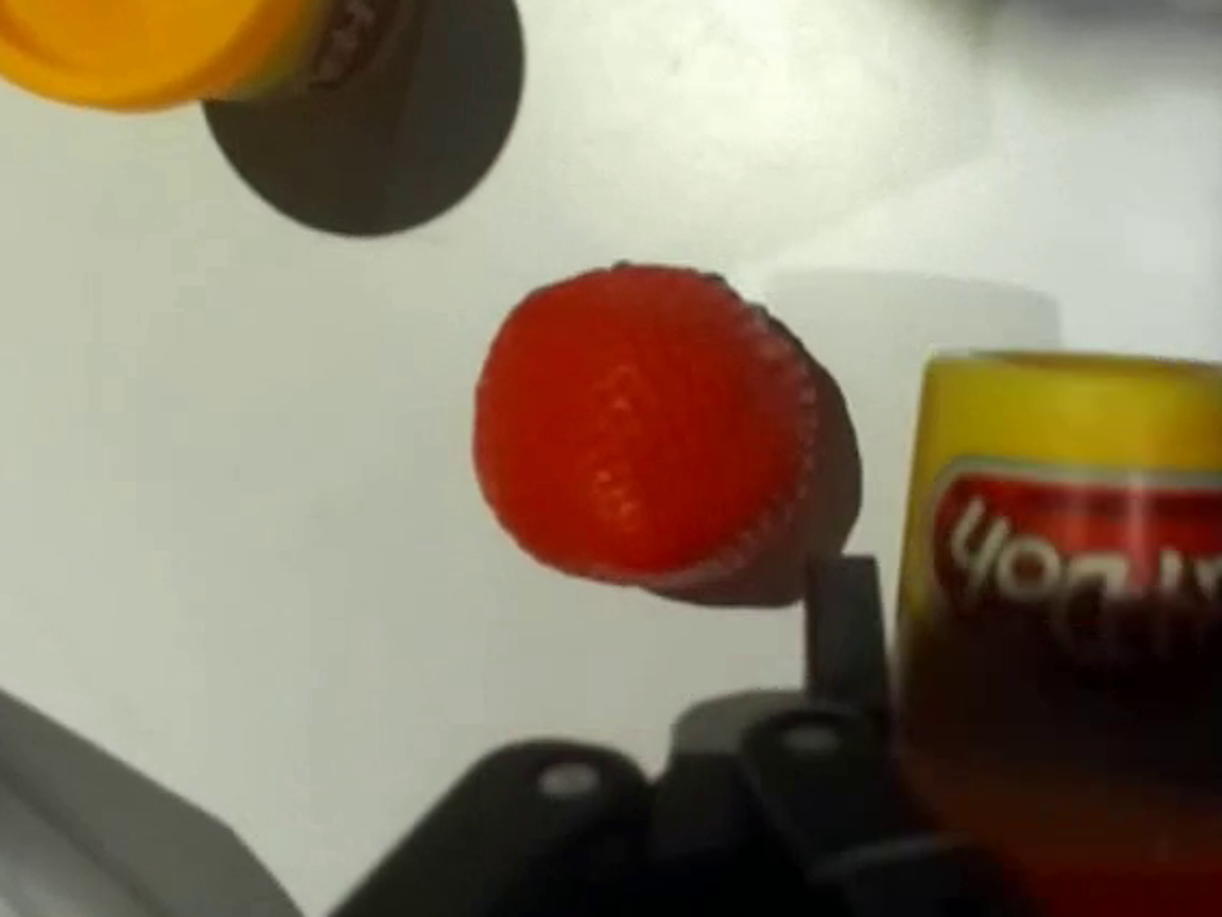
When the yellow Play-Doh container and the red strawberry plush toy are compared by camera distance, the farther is the red strawberry plush toy.
